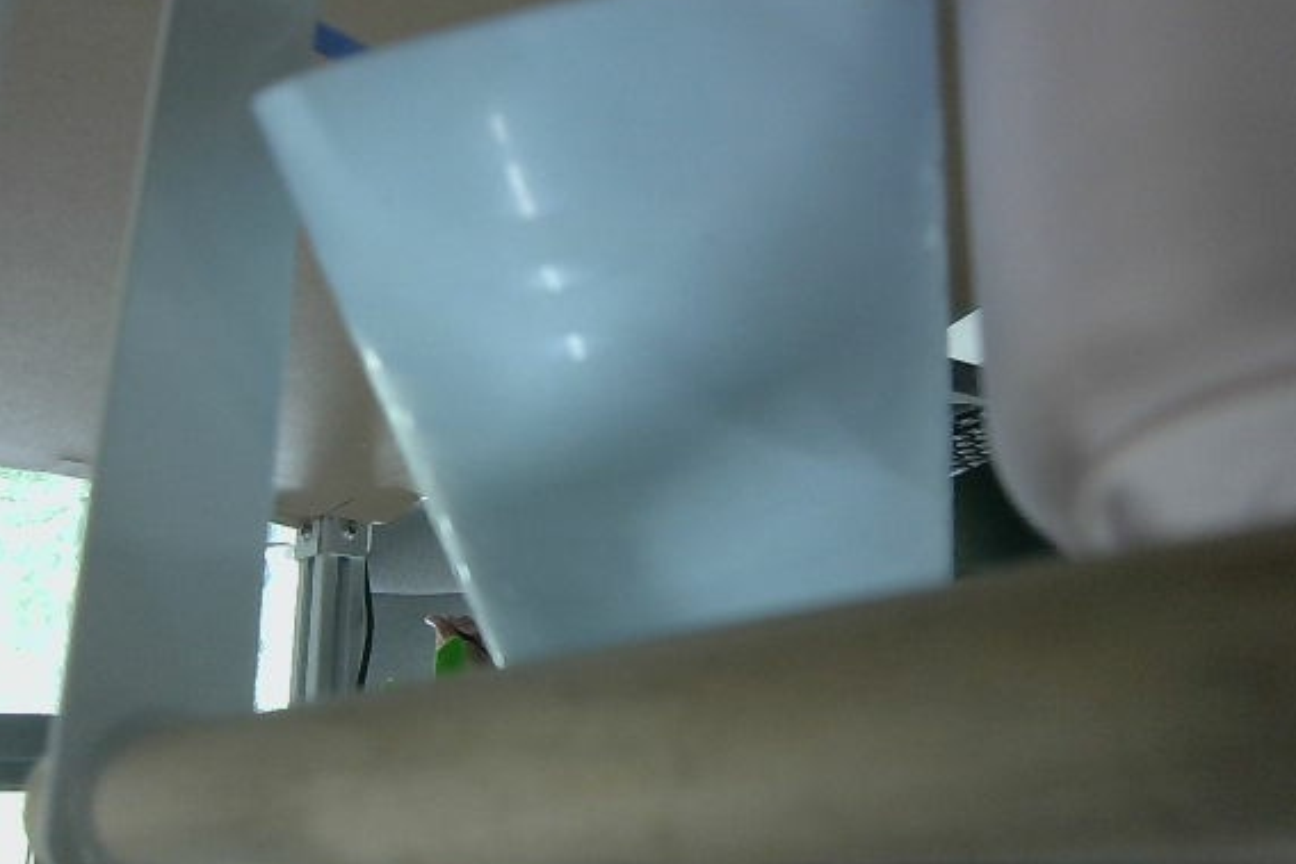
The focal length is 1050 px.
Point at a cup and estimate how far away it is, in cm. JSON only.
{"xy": [626, 231], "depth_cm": 8.9}
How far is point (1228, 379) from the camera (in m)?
0.135
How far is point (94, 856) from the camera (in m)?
0.094
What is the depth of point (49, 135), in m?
0.281
